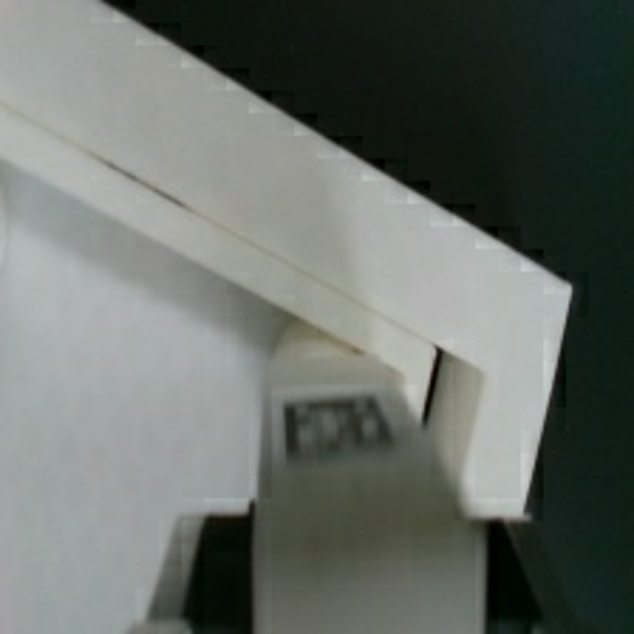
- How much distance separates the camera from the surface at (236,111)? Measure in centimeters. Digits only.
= 11.2
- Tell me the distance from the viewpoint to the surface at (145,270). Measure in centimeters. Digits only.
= 14.0
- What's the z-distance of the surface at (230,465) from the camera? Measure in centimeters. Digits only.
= 15.0
